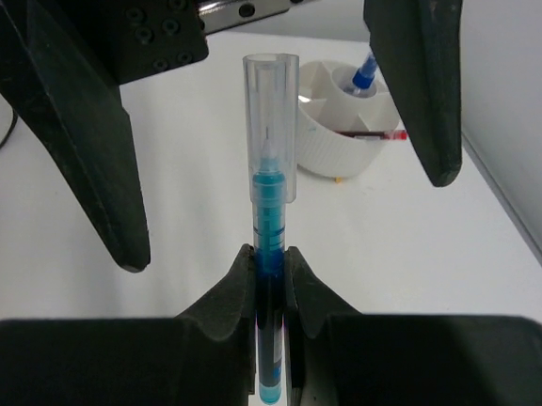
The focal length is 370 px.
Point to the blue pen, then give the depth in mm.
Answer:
(272,188), 104 mm

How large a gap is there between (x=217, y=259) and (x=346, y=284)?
0.148m

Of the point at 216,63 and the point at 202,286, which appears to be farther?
the point at 216,63

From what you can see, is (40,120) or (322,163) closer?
(40,120)

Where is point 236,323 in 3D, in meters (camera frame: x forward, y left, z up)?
(0.077, 0.007, -0.025)

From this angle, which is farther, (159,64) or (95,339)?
(159,64)

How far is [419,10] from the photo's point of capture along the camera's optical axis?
94 millimetres

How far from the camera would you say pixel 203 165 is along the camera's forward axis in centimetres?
46.5

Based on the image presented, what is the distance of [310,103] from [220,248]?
0.207 metres

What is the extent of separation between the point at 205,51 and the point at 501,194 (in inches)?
23.49

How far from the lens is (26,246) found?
0.362m

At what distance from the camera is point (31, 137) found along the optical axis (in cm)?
43.1

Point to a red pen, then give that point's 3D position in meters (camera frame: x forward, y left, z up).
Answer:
[377,135], at (0.414, -0.120, 0.076)

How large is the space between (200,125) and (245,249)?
391 millimetres

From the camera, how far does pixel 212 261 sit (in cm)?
39.7

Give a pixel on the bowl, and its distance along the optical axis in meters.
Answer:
(332, 146), 0.433 meters

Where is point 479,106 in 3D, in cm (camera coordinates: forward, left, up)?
(64.6, -37.0, 17.2)

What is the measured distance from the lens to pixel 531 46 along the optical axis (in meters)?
0.558

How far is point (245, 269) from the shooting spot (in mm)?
118

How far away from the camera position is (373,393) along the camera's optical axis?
0.032m
